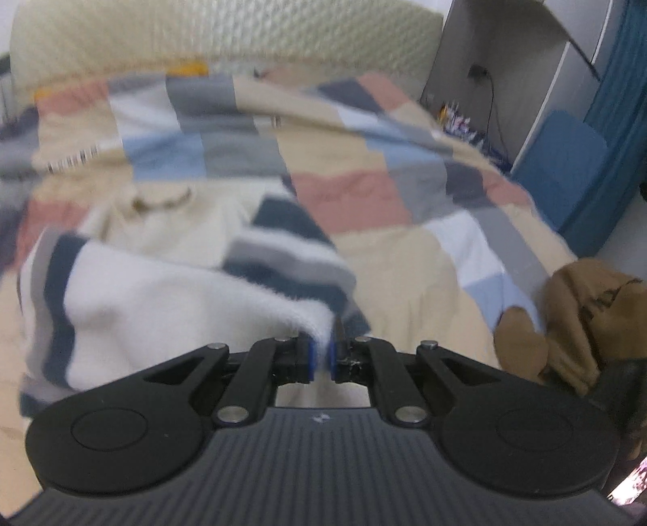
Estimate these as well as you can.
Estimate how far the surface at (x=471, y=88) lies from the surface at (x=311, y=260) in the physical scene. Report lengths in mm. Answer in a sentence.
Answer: The surface at (x=311, y=260) and the surface at (x=471, y=88) are 1666 mm apart.
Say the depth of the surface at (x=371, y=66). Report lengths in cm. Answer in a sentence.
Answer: Looking through the camera, the surface at (x=371, y=66) is about 112.3 cm away.
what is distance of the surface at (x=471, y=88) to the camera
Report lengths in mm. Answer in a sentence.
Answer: Measured from the camera, the surface at (x=471, y=88) is 1424 mm away.
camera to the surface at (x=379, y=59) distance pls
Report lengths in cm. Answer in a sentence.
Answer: The range from the camera to the surface at (x=379, y=59) is 110.7 cm.
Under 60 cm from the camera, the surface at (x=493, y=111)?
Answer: no
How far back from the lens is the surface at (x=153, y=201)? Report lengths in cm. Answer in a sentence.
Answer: From the viewpoint of this photo, the surface at (x=153, y=201) is 43.6 cm away.
